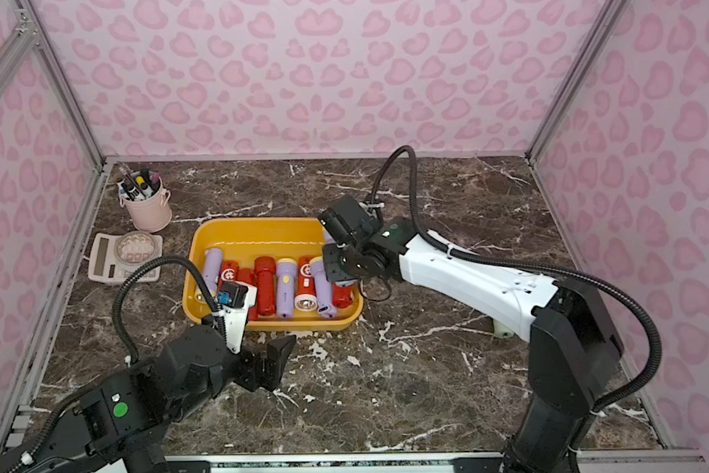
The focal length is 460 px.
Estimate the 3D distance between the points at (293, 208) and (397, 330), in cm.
37.9
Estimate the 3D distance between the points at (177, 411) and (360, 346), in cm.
44.3
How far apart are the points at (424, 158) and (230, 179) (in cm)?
52.2
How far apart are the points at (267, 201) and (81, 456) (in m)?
0.73
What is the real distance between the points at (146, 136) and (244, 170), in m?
0.28
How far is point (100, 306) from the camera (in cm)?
96.2
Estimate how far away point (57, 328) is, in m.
0.95
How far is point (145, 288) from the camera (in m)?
0.99
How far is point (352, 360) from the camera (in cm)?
88.4
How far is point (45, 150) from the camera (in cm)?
104.5
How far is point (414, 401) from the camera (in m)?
0.84
